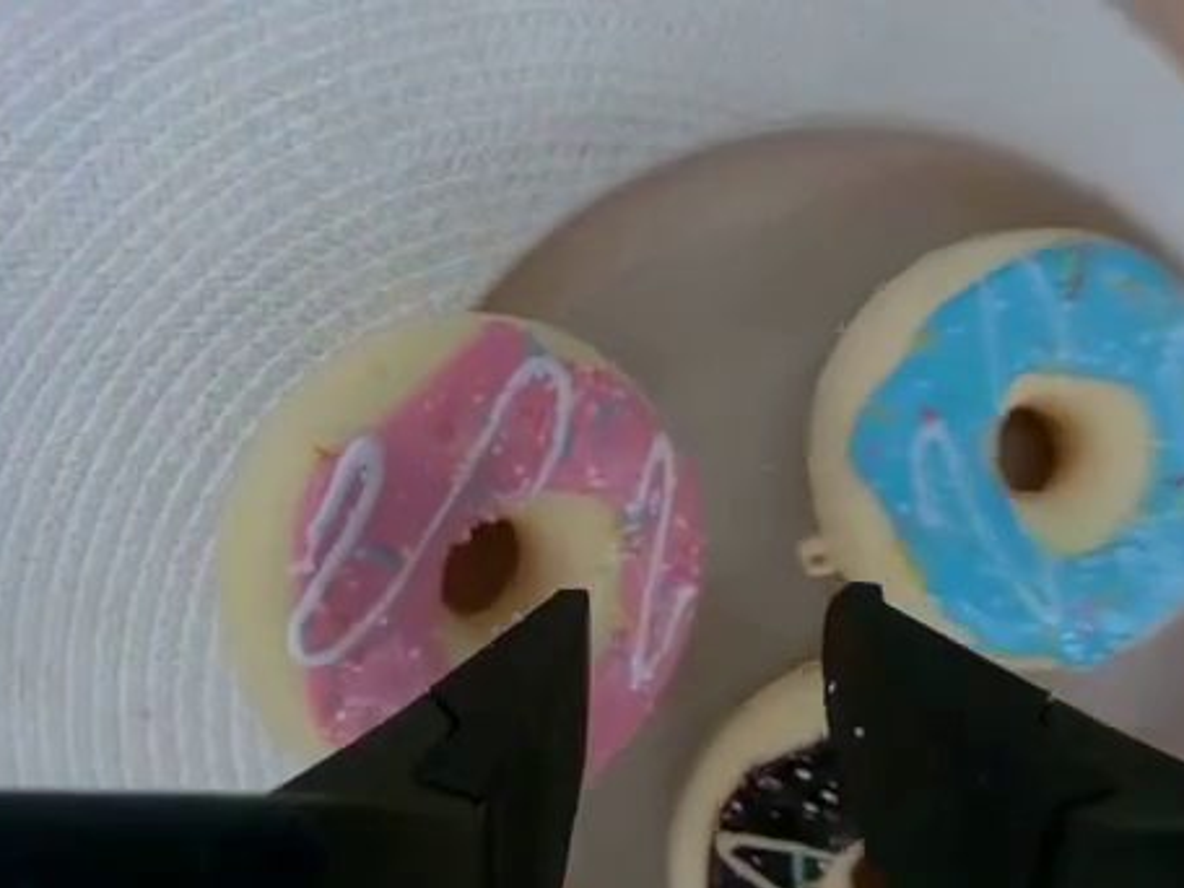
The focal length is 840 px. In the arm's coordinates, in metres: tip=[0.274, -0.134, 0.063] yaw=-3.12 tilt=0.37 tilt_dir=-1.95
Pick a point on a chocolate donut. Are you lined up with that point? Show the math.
Chocolate donut: at (772, 829)
Spot straight below the gripper: (623, 579)
Offset right in the image ≈ 0.027 m
Offset up in the image ≈ -0.047 m
Image right, in the arm's axes = (cos(yaw), sin(yaw)) = (cos(-3.12), sin(-3.12)) = (-1.000, -0.022)
Image up, in the arm's axes = (-sin(yaw), cos(yaw)) = (0.022, -1.000)
Move = offset right × image right + offset up × image up = 0.027 × (-1.000, -0.022) + (-0.047) × (0.022, -1.000) = (-0.028, 0.046) m
Target = tip + move = (0.274, -0.134) + (-0.028, 0.046) = (0.246, -0.088) m
Distance to move = √((-0.028)² + 0.046²) = 0.054 m
Lined up (within 0.02 m)? 0.054 ≥ 0.02, so no
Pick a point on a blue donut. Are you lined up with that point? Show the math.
Blue donut: at (1055, 447)
Spot straight below the gripper: (623, 579)
Offset right in the image ≈ 0.087 m
Offset up in the image ≈ 0.024 m
Image right, in the arm's axes = (cos(yaw), sin(yaw)) = (cos(-3.12), sin(-3.12)) = (-1.000, -0.022)
Image up, in the arm's axes = (-sin(yaw), cos(yaw)) = (0.022, -1.000)
Move = offset right × image right + offset up × image up = 0.087 × (-1.000, -0.022) + 0.024 × (0.022, -1.000) = (-0.086, -0.026) m
Target = tip + move = (0.274, -0.134) + (-0.086, -0.026) = (0.188, -0.160) m
Distance to move = √((-0.086)² + (-0.026)²) = 0.090 m
Lined up (within 0.02 m)? 0.090 ≥ 0.02, so no
